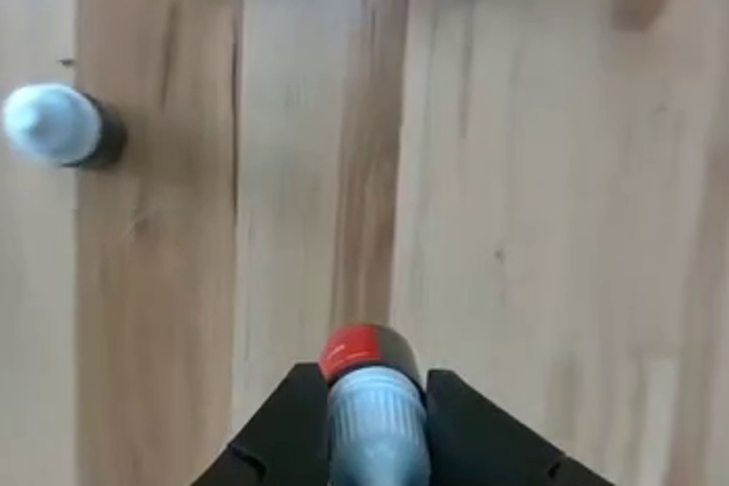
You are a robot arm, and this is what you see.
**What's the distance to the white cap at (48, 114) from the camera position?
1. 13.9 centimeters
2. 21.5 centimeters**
1

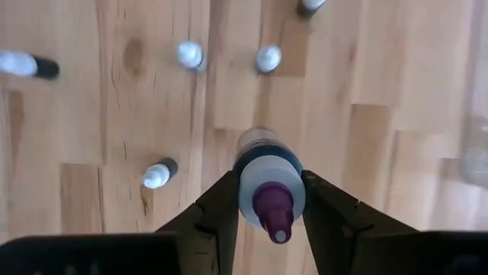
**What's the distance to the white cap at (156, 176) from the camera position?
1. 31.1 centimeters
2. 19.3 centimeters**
2

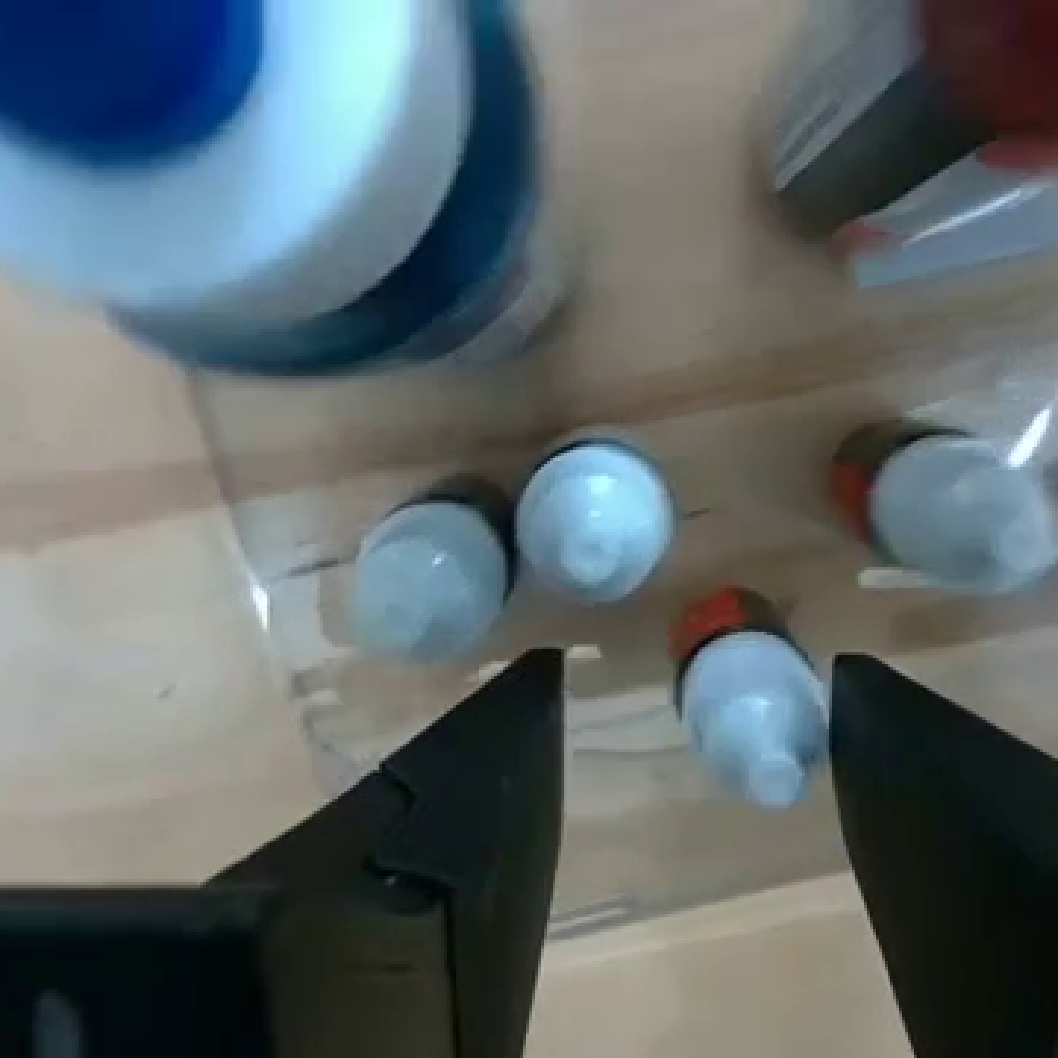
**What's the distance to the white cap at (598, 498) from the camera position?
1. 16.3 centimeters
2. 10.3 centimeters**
2

